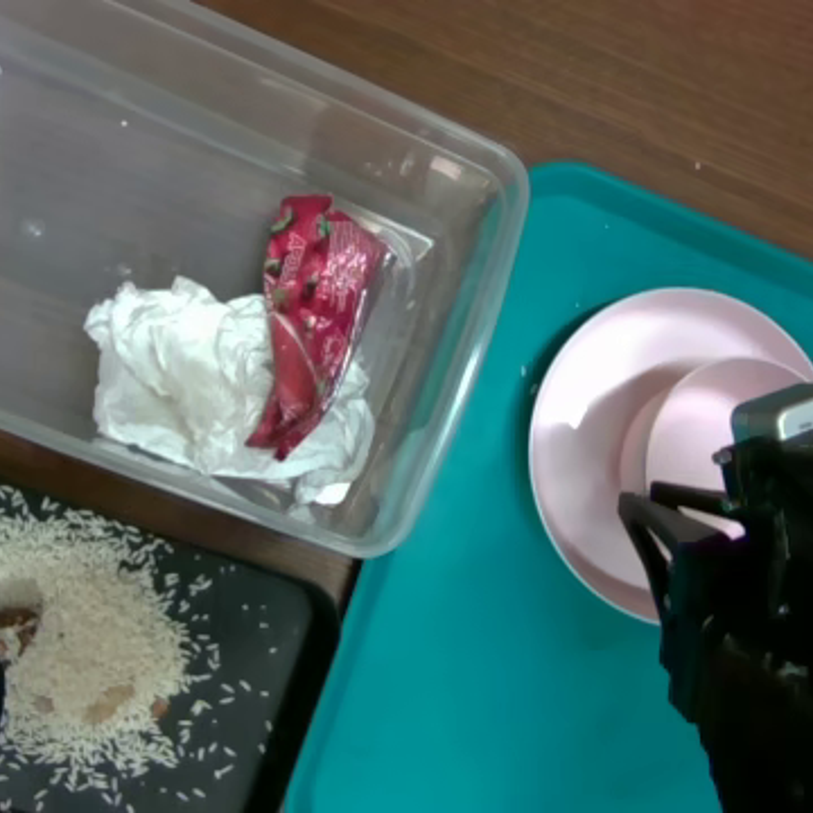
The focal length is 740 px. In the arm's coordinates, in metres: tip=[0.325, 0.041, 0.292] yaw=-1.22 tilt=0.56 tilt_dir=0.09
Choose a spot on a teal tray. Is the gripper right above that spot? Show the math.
Teal tray: at (495, 710)
Going straight down, the gripper lands at: (267, 529)
Offset right in the image ~ 0.129 m
Offset up in the image ~ -0.102 m
Image right, in the arm's axes = (cos(yaw), sin(yaw)) = (cos(-1.22), sin(-1.22)) = (0.344, -0.939)
Image up, in the arm's axes = (-sin(yaw), cos(yaw)) = (0.939, 0.344)
Move = offset right * image right + offset up * image up = 0.129 * (0.344, -0.939) + (-0.102) * (0.939, 0.344) = (-0.051, -0.156) m
Goal = tip + move = (0.325, 0.041) + (-0.051, -0.156) = (0.274, -0.115) m
Length of the move = sqrt((-0.051)**2 + (-0.156)**2) = 0.164 m
Lined up (within 0.02 m)? 0.164 >= 0.02, so no
